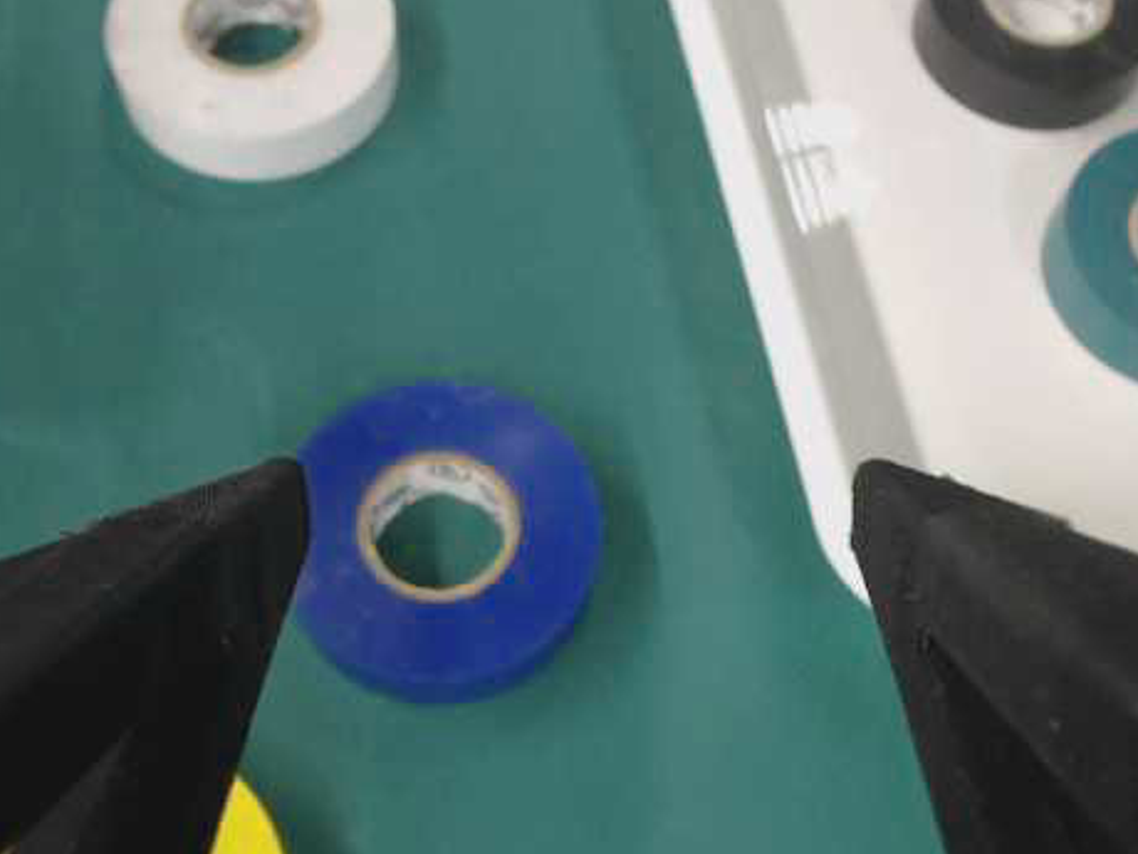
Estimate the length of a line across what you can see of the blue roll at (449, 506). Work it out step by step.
Physical size ≈ 7.5 cm
Edge pixels: (443, 699), (454, 387)
Size in the image = √((454 - 443)² + (699 - 387)²) = 312 px
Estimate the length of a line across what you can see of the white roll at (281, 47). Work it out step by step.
Physical size ≈ 7.5 cm
Edge pixels: (107, 47), (394, 47)
Size in the image = 394 - 107 = 287 px
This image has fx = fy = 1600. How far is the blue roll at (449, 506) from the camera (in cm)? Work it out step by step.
Distance = focal length × physical size / size in the image = 1600 × 7.5 / 312 = 38.5 cm
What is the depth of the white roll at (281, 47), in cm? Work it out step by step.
Distance = focal length × physical size / size in the image = 1600 × 7.5 / 287 = 41.8 cm
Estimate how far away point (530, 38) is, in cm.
45.3
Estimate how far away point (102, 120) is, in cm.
43.2
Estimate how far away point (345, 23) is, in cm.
43.0
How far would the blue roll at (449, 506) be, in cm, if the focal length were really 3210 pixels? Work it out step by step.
Distance = focal length × physical size / size in the image = 3210 × 7.5 / 312 = 77.2 cm
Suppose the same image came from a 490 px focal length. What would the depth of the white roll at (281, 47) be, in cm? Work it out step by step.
Distance = focal length × physical size / size in the image = 490 × 7.5 / 287 = 12.8 cm
